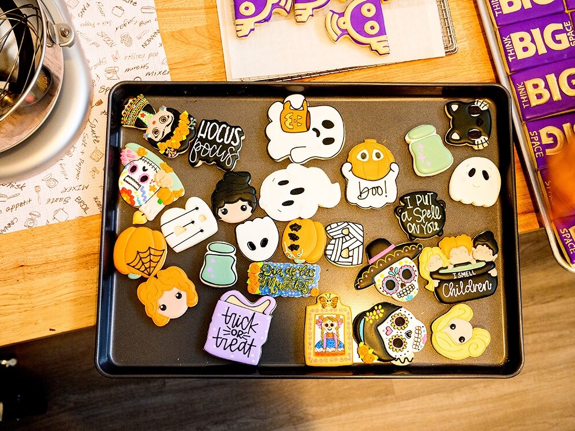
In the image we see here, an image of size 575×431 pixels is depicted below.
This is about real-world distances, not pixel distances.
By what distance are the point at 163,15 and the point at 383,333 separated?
2.10ft

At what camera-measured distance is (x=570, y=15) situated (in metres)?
0.76

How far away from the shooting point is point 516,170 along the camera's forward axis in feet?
2.49

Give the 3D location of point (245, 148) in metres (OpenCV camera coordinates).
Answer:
(-0.07, -0.11, 0.77)

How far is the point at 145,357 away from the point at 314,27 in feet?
1.97

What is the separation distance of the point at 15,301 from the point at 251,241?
0.38m

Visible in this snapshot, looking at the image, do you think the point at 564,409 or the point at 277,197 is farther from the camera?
the point at 564,409

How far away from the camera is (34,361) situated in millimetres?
1325

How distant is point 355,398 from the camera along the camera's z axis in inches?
51.2

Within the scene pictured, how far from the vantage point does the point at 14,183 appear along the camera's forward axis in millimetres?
776

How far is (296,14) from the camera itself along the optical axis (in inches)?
30.9

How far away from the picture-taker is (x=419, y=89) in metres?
0.75

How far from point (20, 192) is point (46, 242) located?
0.30ft

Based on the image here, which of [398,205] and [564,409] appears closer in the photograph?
[398,205]

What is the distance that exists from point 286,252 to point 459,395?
0.86 metres

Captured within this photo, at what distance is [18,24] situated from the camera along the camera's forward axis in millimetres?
686

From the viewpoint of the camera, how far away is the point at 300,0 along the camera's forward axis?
786 mm

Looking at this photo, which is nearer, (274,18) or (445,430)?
(274,18)

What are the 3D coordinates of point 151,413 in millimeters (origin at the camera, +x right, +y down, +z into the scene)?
(-375, 545, 1316)

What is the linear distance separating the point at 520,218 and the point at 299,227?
0.36 m

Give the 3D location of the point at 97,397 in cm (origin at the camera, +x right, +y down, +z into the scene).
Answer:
(-52, 50, 131)
